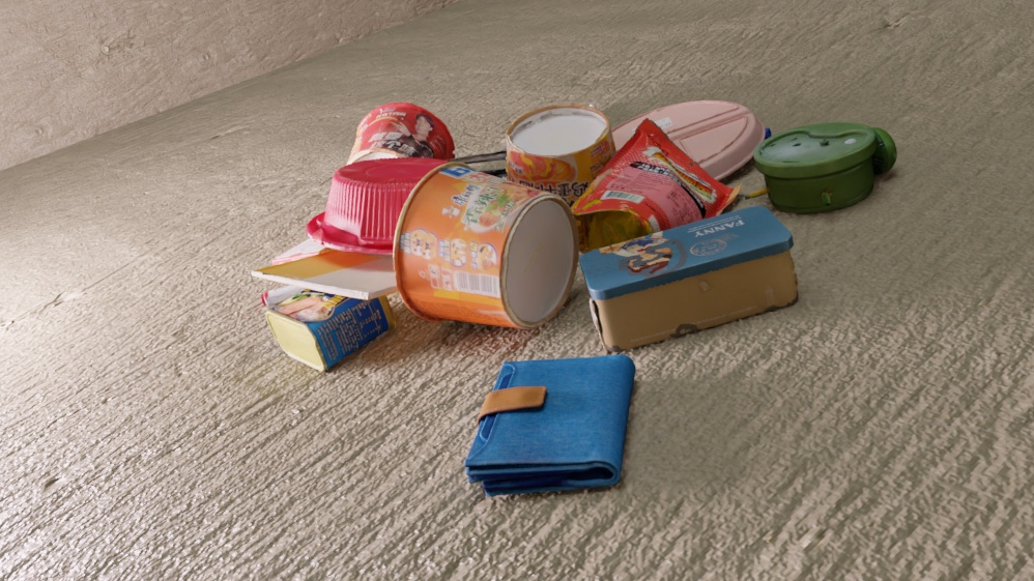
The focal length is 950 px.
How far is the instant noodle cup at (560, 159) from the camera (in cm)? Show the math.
Edges: (505, 151), (615, 151)
True span ≈ 11.6 cm
Span in the image = 615 − 505 = 110 px
Distance = focal length × true span / span in the image = 950 × 11.6 / 110 = 100.2 cm
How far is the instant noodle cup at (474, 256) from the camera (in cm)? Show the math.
Edges: (393, 248), (578, 248)
True span ≈ 16.7 cm
Span in the image = 578 − 393 = 185 px
Distance = focal length × true span / span in the image = 950 × 16.7 / 185 = 85.8 cm
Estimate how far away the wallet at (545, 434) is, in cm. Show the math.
Edges: (476, 428), (627, 428)
True span ≈ 10.6 cm
Span in the image = 627 − 476 = 151 px
Distance = focal length × true span / span in the image = 950 × 10.6 / 151 = 66.7 cm
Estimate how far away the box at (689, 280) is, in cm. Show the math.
Edges: (589, 307), (791, 249)
True span ≈ 17.5 cm
Span in the image = √((791 − 589)² + (307 − 249)²) = 210 px
Distance = focal length × true span / span in the image = 950 × 17.5 / 210 = 79.2 cm
